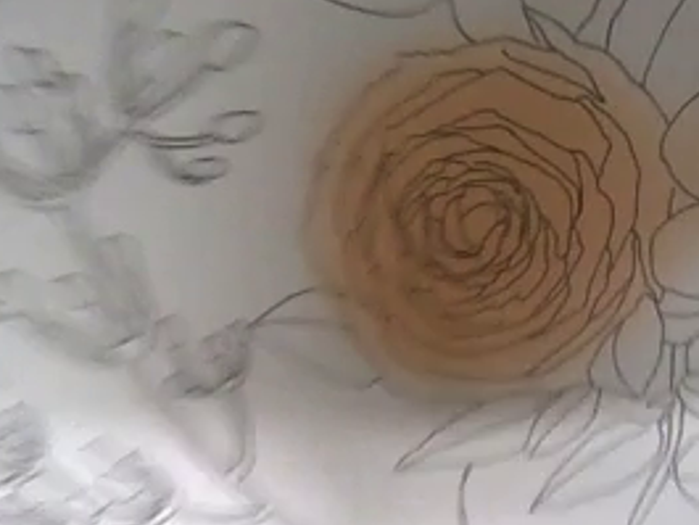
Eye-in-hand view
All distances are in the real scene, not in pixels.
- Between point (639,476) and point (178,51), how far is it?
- 0.073 metres
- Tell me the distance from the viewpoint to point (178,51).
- 0.112 metres
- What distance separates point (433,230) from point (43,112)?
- 0.045 metres
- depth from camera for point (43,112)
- 0.114 metres
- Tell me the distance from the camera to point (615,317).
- 0.119 metres
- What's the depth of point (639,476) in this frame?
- 0.124 metres
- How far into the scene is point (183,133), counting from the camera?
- 0.114 metres
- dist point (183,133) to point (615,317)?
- 0.053 metres
